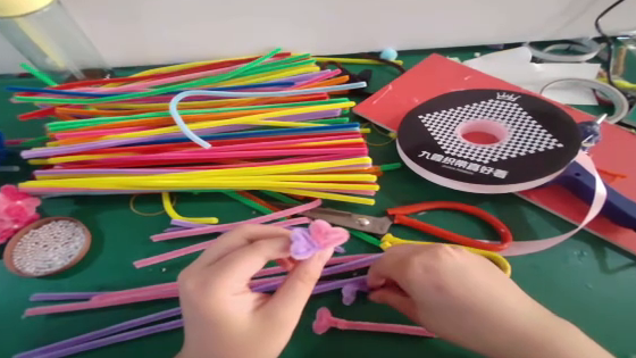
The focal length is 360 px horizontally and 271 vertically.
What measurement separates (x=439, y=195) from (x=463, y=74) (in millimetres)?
203

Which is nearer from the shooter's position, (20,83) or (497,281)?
(497,281)

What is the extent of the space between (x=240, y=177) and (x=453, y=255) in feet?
0.616

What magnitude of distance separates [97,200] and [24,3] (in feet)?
0.780

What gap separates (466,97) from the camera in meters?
0.368

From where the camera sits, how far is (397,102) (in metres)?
0.397

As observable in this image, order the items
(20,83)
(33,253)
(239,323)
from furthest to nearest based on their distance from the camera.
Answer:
(20,83) > (33,253) > (239,323)

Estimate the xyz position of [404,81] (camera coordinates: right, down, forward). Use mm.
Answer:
(98, -146, 410)

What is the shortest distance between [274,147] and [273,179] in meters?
0.052

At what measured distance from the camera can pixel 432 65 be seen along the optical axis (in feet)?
1.392

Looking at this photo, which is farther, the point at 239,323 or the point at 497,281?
the point at 497,281

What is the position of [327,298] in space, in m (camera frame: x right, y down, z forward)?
(0.007, 0.123, 0.279)

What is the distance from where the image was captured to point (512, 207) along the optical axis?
1.120 feet

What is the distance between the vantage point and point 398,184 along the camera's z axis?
349 millimetres

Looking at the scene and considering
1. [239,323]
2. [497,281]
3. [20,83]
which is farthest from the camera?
[20,83]

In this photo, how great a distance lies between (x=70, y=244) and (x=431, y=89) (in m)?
0.417

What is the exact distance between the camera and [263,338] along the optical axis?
0.172 metres

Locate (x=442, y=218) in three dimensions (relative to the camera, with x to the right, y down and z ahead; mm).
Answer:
(110, 46, 323)

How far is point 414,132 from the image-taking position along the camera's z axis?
0.349 m

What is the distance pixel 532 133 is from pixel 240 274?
0.300m

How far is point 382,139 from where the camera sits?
0.380 metres

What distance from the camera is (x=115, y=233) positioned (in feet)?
1.031
